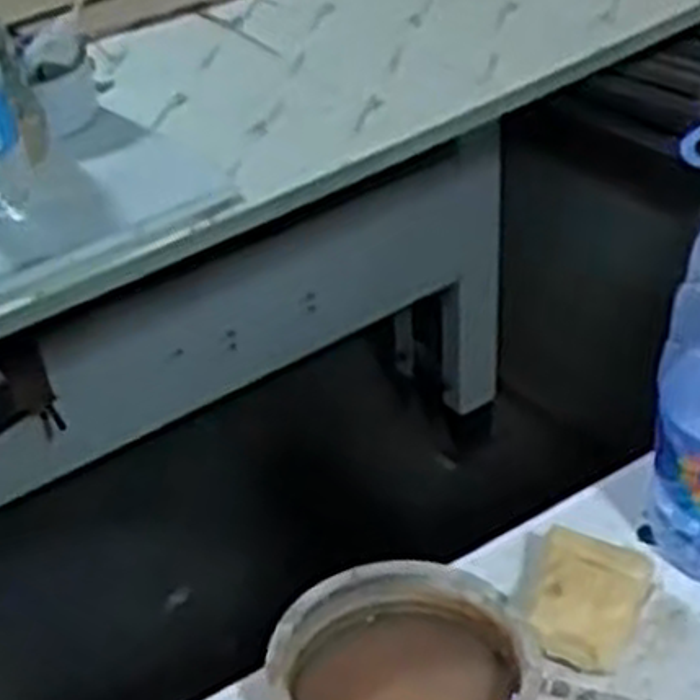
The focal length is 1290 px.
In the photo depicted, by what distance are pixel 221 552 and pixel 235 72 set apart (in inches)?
35.54

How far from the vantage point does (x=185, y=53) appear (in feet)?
3.96

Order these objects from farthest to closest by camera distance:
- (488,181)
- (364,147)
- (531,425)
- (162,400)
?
(531,425) > (488,181) > (162,400) > (364,147)

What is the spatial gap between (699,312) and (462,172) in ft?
3.73

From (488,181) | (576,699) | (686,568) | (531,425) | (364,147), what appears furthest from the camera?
(531,425)

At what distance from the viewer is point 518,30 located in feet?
4.00

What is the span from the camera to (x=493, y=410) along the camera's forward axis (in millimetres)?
2001

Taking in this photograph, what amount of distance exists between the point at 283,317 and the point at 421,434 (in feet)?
1.55

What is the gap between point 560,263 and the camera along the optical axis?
6.296 feet

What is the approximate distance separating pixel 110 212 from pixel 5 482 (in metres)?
0.58

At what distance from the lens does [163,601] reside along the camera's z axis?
1791 mm

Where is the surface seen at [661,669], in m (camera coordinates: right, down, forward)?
(0.156, 0.161, 0.648)

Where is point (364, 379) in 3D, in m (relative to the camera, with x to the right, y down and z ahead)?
(0.023, 0.047, 2.064)

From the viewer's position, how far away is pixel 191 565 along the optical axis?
183.3cm

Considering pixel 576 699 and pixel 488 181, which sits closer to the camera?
pixel 576 699

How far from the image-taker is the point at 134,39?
4.077 ft

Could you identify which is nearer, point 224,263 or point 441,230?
point 224,263

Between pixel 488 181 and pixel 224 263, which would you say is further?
pixel 488 181

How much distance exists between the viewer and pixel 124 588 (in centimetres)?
172.1

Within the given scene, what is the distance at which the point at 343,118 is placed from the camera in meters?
1.10

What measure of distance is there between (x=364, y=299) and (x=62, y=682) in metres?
0.65

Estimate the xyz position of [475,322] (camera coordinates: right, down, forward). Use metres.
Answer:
(0.184, -0.040, 1.919)

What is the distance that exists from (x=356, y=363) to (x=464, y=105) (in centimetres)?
95.7
